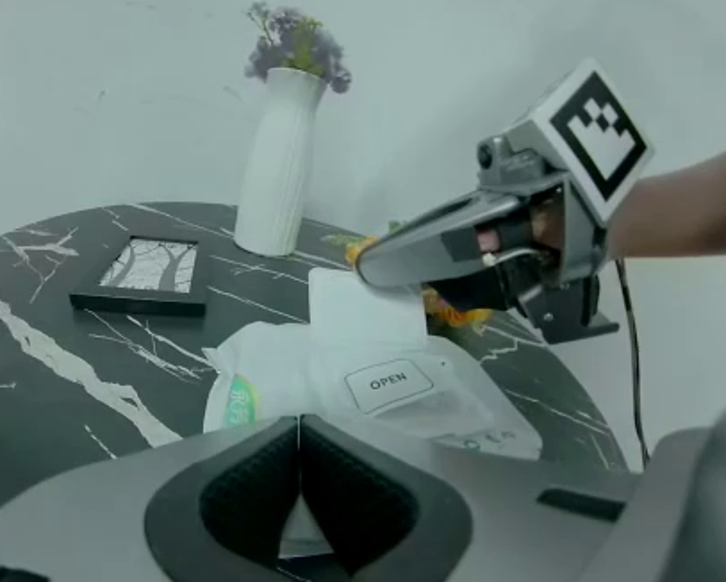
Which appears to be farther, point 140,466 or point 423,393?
point 423,393

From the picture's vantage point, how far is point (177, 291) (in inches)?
7.48

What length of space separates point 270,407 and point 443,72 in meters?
0.747

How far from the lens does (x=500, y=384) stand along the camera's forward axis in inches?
10.73

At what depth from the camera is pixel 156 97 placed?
1.075 ft

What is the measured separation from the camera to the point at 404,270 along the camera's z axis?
0.550 feet

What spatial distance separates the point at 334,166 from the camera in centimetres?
68.0

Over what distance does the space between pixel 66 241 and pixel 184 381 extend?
0.894 ft

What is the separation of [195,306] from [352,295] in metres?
0.128

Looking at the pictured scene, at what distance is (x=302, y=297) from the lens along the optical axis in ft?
0.941

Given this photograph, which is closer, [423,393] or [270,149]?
[423,393]

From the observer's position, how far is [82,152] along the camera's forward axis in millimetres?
279

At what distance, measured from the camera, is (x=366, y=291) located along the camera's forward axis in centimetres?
18.1

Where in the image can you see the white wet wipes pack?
(445, 399)

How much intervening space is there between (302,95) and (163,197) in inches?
14.24

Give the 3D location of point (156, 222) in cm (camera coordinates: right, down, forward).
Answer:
(-31.4, -11.0, 32.9)

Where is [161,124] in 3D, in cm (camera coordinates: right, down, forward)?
(-35.6, -31.9, 35.9)

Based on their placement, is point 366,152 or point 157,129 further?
point 366,152
